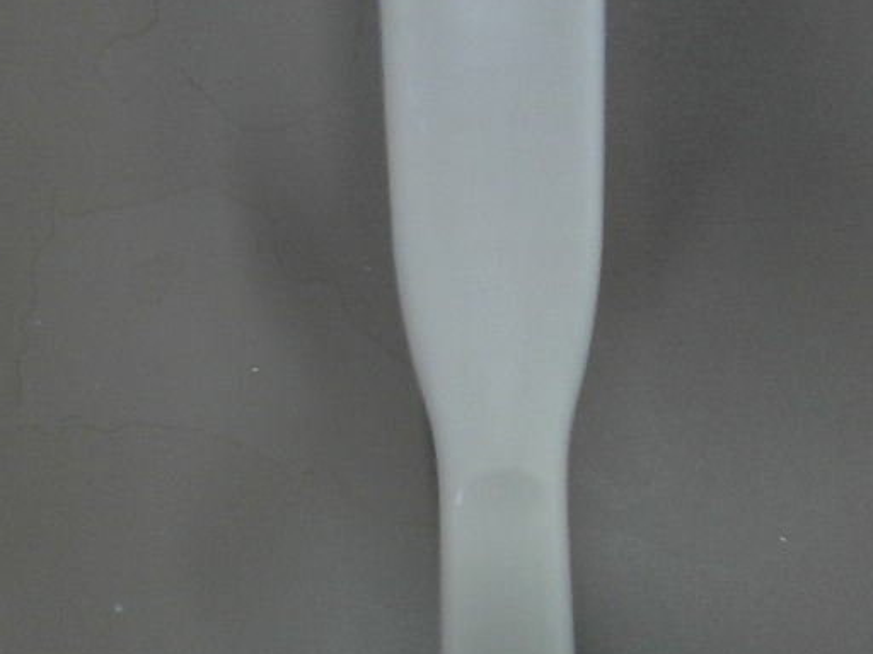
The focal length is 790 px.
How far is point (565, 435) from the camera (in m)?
0.128
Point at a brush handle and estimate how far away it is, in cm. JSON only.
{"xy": [491, 11], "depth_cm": 11.6}
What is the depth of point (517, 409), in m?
0.123
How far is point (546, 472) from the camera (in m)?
0.125
